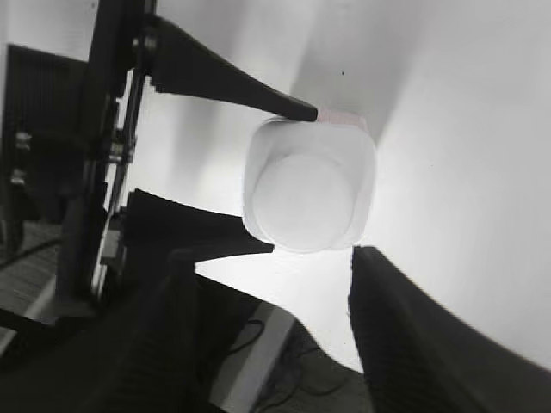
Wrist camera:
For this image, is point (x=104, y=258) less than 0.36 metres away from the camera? Yes.
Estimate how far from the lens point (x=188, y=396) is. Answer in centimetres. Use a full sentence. Along the camera's viewing axis, point (x=188, y=396) is 44 centimetres out.
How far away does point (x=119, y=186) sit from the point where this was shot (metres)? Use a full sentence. Relative to the camera, point (x=119, y=186) sits at a depth of 0.18 metres.
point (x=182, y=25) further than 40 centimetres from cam No.
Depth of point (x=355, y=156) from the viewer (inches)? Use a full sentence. Along the camera's viewing axis, point (x=355, y=156) is 7 inches out.
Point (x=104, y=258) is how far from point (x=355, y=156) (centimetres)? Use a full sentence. The vector from point (x=355, y=156) to point (x=104, y=258) has a length of 12 centimetres.
